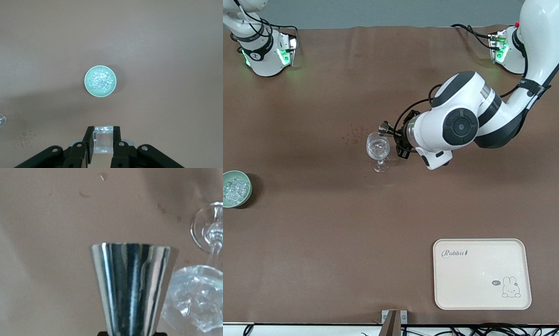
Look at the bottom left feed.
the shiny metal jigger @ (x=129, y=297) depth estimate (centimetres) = 13.4
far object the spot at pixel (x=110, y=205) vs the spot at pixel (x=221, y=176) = spot at pixel (x=110, y=205)
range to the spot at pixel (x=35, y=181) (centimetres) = 43.3
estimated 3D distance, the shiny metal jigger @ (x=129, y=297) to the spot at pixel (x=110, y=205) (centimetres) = 28.2
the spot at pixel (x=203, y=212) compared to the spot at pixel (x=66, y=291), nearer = spot at pixel (x=203, y=212)
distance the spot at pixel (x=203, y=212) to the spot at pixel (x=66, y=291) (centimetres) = 26.1
